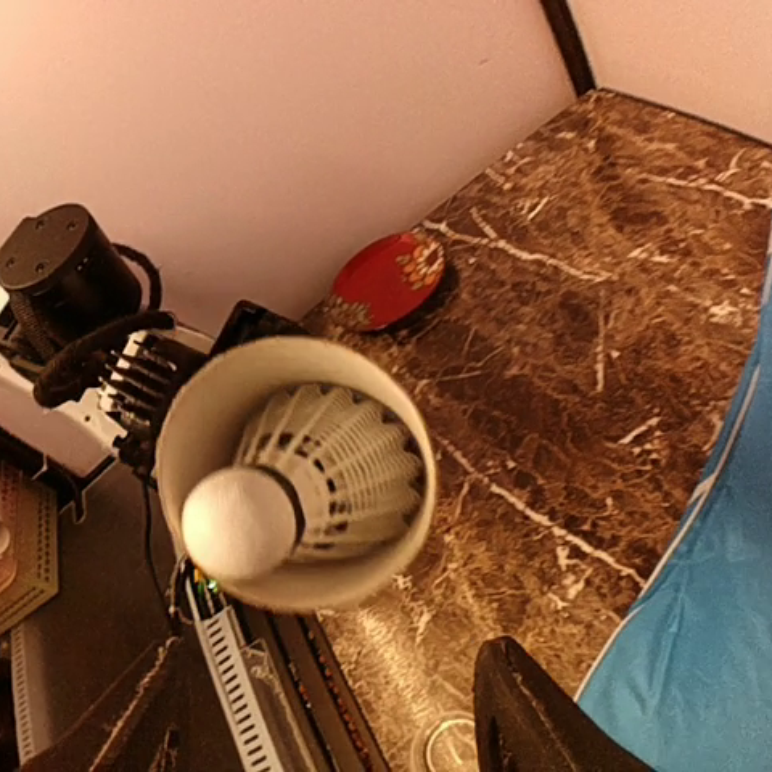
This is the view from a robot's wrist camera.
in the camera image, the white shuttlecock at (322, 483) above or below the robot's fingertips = above
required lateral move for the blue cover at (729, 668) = right
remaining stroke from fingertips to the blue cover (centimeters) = 9.6
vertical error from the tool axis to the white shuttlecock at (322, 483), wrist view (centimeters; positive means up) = 0.7
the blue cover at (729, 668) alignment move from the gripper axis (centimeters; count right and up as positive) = (25.9, -19.1)
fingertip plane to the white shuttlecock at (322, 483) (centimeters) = 5.0
